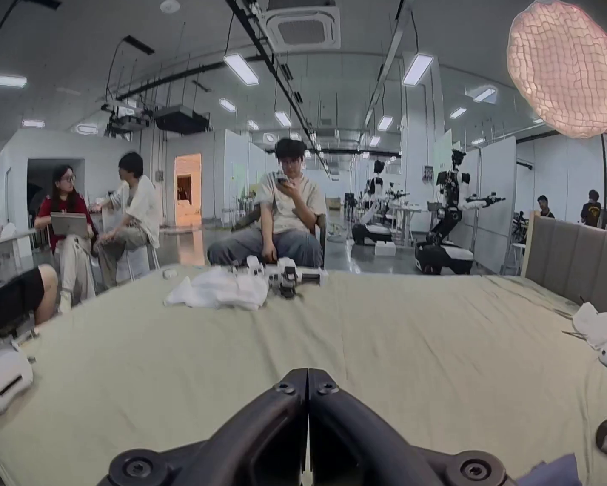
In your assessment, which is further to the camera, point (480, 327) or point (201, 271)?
point (201, 271)

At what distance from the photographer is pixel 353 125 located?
7950mm

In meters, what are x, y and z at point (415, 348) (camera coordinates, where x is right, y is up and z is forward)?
(0.262, -0.240, 0.484)

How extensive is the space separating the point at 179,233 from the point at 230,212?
5.556ft

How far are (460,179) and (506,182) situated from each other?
71.3cm

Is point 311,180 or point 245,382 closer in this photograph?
point 245,382

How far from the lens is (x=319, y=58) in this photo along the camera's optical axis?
17.907 ft

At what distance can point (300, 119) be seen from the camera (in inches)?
290.55

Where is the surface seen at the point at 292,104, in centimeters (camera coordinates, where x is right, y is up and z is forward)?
(-32.2, 401.4, 631.9)

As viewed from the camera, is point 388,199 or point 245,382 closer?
point 245,382

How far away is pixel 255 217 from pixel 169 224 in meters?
6.684

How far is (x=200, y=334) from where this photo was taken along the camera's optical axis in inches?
21.02

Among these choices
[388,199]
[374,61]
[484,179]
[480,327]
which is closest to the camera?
[480,327]

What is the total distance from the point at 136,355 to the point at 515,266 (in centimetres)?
431.3

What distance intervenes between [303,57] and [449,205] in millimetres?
5811

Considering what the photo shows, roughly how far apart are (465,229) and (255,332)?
4019 millimetres

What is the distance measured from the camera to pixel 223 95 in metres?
6.538

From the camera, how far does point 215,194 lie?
7.048 metres

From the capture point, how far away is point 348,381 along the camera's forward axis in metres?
0.390

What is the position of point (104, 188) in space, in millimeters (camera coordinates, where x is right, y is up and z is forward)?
(-5734, 1708, 5351)

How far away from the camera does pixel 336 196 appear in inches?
306.01

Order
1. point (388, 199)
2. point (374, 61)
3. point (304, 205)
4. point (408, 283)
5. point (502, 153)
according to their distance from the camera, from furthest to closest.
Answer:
1. point (374, 61)
2. point (388, 199)
3. point (502, 153)
4. point (304, 205)
5. point (408, 283)

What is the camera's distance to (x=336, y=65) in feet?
18.425
